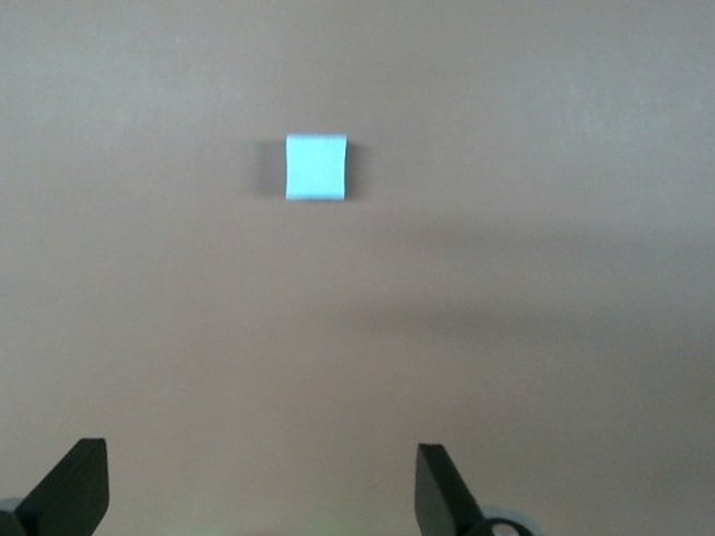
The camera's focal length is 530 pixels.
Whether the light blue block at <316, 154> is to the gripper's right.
Yes.

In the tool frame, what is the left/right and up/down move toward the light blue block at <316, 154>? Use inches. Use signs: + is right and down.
(1.2, -5.9)

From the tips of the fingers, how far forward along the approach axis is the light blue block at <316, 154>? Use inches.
14.7

